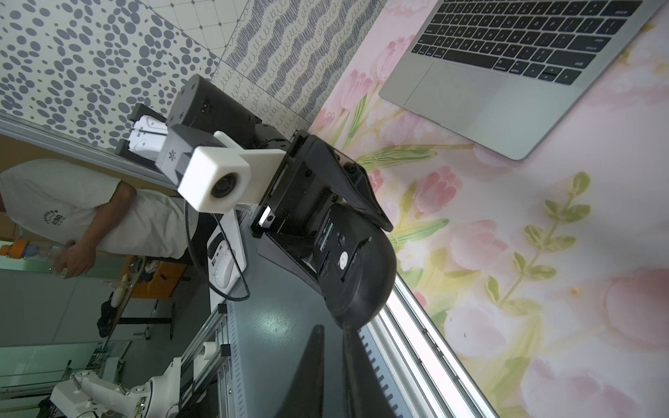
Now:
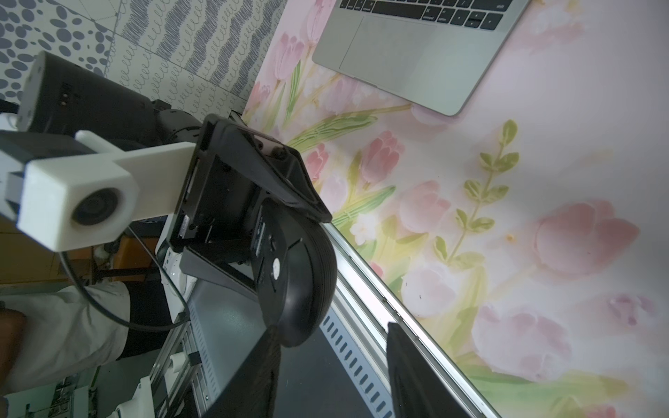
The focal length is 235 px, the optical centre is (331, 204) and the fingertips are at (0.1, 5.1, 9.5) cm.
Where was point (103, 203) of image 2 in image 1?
[228, 184]
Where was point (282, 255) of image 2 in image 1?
[352, 249]
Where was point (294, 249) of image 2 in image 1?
[364, 245]
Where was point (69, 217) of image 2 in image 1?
[211, 188]
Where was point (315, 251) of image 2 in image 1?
[380, 251]
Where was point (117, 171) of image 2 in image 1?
[242, 162]
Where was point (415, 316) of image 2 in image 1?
[457, 355]
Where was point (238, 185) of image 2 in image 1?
[311, 190]
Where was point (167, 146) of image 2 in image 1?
[268, 150]
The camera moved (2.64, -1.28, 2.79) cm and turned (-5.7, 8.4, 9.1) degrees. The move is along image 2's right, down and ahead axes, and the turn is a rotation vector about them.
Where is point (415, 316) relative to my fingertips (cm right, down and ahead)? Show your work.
Match in image 1: (457, 355)
Lens distortion: small, but non-square pixels can throw off triangulation
Depth by eye ≈ 29.0 cm
Right of the camera ≈ 10.5 cm
Down from the camera ≈ 13.0 cm
From the fingertips = (right, down, depth) - fingertips = (10.5, 13.0, 29.0) - (0.1, 5.1, 9.5) = (10.4, 7.9, 19.5) cm
Between the fingers? no
